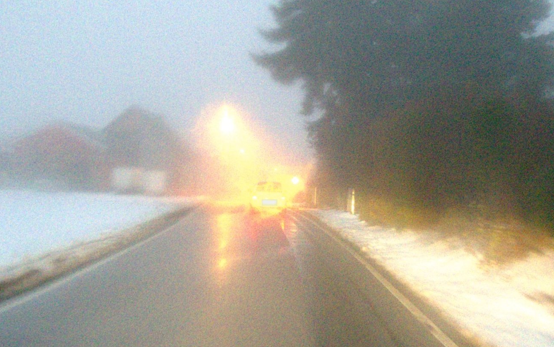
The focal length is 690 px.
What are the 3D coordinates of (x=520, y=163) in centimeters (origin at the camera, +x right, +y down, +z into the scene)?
(340, -14, 938)

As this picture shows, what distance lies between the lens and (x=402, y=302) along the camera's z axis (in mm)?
8520

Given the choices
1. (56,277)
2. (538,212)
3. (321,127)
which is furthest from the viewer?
(321,127)

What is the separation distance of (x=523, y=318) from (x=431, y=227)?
20.3ft

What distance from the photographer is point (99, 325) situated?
7129 millimetres

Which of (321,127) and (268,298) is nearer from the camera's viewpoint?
(268,298)

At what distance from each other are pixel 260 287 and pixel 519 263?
3965 millimetres

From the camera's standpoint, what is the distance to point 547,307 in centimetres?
806

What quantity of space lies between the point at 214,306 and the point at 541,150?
16.4 ft

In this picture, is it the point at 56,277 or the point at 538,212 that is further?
the point at 56,277

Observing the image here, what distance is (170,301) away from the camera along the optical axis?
8.69 metres

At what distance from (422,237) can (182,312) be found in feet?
28.2

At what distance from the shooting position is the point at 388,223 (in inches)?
774

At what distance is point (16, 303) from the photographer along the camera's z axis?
8.73 metres

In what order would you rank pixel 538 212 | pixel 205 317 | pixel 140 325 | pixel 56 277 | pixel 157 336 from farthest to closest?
1. pixel 56 277
2. pixel 538 212
3. pixel 205 317
4. pixel 140 325
5. pixel 157 336

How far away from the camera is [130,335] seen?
6.73 m

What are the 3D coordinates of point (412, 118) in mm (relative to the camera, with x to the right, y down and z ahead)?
(2778, -1068, 13934)

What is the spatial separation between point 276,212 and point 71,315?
22246 millimetres

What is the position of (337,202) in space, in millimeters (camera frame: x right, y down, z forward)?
(2990, 1358, 33789)

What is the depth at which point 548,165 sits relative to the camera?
7.99 m

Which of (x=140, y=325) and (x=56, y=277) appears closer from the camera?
(x=140, y=325)

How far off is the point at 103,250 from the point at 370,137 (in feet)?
28.3

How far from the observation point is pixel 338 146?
3108 cm
